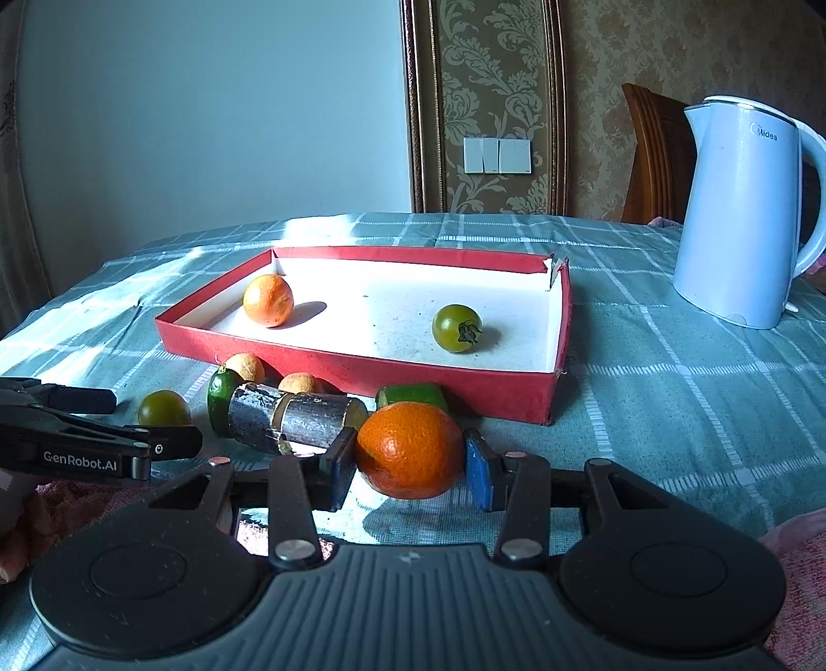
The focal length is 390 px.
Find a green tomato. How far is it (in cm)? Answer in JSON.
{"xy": [457, 327], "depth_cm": 25.6}
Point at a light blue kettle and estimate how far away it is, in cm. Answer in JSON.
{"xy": [727, 271], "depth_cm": 28.4}
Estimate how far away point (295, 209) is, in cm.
92.1
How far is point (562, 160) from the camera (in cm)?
86.5
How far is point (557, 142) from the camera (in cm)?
84.0
